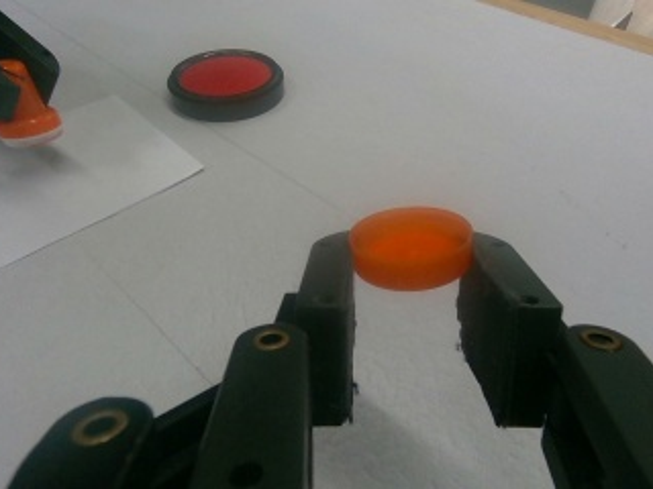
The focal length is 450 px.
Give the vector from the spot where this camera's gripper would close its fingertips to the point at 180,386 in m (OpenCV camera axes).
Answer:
(-0.068, 0.041, 0.041)

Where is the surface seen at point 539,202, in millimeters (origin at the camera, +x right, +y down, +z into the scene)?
(104, -21, 208)

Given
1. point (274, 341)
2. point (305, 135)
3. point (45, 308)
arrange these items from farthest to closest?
point (305, 135)
point (45, 308)
point (274, 341)

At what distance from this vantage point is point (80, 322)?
17.1 cm

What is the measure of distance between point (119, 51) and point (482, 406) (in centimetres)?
33.1

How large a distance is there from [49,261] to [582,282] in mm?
220

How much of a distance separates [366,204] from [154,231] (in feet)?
0.314

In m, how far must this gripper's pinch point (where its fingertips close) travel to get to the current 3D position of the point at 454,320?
0.065

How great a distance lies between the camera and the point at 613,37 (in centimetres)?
38.9

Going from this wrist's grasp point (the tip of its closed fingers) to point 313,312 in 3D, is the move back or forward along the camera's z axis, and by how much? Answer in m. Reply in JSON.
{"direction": "back", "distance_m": 0.038}

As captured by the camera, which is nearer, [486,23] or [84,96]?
[84,96]

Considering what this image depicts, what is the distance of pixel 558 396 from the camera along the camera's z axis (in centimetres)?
6.7

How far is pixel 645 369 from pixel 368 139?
205 millimetres

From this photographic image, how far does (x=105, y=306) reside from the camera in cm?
17.6

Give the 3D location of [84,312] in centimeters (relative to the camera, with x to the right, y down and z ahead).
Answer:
(-9.0, 2.6, 17.4)

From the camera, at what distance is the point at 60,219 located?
21.0cm

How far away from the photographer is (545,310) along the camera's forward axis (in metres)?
0.068

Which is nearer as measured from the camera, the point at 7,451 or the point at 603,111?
the point at 7,451

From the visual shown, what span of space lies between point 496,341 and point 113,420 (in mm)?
60

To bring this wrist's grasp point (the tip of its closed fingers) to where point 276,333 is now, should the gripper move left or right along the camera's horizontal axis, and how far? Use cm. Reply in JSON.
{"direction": "left", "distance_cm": 2.7}

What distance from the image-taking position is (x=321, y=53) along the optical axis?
323mm

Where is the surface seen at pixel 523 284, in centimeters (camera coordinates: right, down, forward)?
(3.5, 0.7, 7.5)

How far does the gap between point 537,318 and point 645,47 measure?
1.445 feet

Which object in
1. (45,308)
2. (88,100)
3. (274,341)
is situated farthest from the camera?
(88,100)

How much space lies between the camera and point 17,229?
20.6 centimetres

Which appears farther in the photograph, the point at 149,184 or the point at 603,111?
the point at 603,111

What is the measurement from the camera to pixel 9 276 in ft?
0.616
